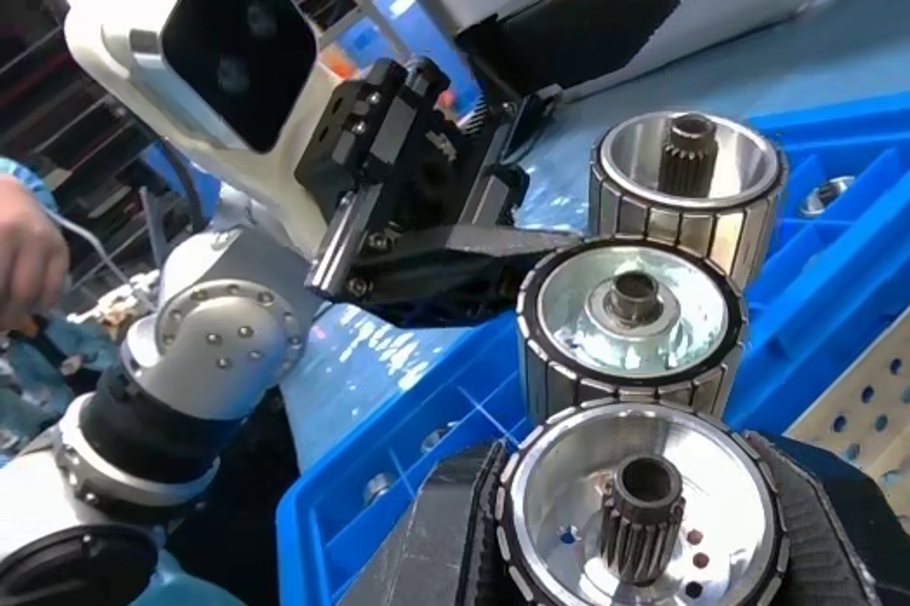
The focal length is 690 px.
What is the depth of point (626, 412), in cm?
9.3
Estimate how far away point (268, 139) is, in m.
0.18
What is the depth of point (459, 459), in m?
0.10
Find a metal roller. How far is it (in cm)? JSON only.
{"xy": [690, 181], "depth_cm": 12.4}
